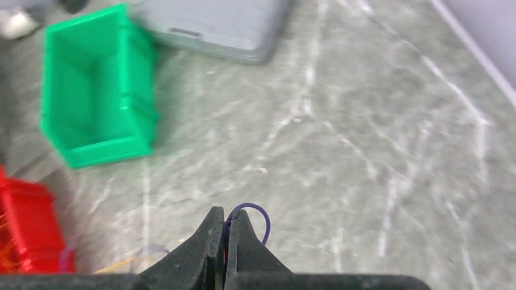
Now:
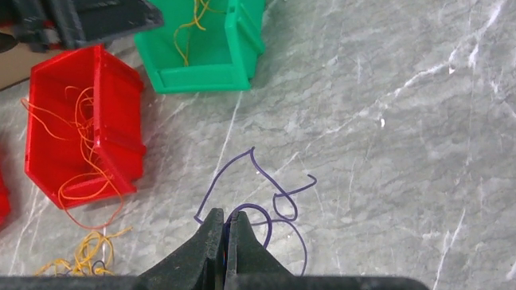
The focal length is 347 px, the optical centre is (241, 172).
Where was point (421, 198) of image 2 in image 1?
[308, 218]
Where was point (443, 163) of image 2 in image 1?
[314, 188]
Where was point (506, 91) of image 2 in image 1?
[336, 125]
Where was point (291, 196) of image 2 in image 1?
hidden
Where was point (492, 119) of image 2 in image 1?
[334, 147]
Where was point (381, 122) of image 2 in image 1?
[263, 170]
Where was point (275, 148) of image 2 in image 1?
[188, 216]
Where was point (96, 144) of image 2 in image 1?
[25, 266]
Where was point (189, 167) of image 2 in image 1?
[120, 255]
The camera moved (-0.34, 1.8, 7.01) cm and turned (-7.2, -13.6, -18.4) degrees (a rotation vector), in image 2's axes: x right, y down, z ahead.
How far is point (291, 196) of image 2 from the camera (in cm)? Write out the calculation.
Same point in image 1: hidden, so can't triangulate
Depth ~ 34.1 cm
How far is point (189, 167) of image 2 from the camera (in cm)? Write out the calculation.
Same point in image 1: (120, 255)
Lens distortion: small
With the camera's turn undone = (120, 255) rotated by (7.2, 13.6, 18.4) degrees = (195, 181)
Parallax in y = 181 - 167 = 14 px
Pixels from centre = 181 - 172 = 9 px
Depth = (focal length * move down - pixels from centre * move ahead) / parallax = (347 * 1.8 - 9 * 7.01) / 14 = (624.6 - 63.09) / 14 = 561.51 / 14 = 40.1 cm
